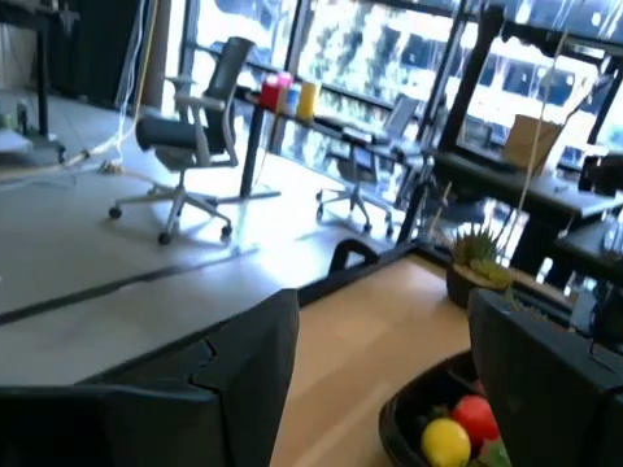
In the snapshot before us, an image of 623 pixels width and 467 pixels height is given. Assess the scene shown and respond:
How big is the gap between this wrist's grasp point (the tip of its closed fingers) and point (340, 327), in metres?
0.433

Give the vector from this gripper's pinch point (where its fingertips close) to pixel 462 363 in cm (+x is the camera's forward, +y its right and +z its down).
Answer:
(34.2, 14.8, 12.5)

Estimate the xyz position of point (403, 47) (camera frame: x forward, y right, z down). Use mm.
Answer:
(3320, 739, -1494)

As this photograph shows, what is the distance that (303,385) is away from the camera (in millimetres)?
422

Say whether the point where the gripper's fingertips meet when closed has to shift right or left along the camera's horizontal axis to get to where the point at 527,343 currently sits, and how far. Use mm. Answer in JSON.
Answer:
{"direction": "right", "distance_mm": 20}

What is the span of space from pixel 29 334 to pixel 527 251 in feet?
5.207

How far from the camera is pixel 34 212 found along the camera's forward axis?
2.251 m

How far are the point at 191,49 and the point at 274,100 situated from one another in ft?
8.072

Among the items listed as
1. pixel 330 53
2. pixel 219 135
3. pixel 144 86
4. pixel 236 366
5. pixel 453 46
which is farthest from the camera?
pixel 144 86

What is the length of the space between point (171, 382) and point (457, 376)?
1.413 feet

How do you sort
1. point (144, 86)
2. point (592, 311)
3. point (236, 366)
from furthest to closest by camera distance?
point (144, 86) > point (592, 311) > point (236, 366)

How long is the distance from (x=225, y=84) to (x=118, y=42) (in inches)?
81.31

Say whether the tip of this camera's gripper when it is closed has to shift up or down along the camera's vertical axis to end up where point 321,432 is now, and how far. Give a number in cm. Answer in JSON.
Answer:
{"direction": "down", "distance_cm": 15.8}

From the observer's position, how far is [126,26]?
145.99 inches

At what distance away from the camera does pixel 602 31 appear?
8.553ft

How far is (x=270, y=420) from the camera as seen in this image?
77 millimetres

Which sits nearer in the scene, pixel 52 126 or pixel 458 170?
pixel 458 170

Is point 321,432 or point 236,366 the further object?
point 321,432

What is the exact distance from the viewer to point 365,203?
3540mm

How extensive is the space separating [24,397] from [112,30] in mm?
4415

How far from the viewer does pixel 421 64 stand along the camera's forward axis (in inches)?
129.05

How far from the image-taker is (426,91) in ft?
10.814

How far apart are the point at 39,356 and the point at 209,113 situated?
1.386 m

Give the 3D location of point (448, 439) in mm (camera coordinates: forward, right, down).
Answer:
(354, 120, 180)

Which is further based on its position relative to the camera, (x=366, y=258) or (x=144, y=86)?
(x=144, y=86)

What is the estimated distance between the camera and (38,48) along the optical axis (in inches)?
109.84

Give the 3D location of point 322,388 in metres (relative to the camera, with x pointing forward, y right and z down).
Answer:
(0.424, 0.012, 0.157)
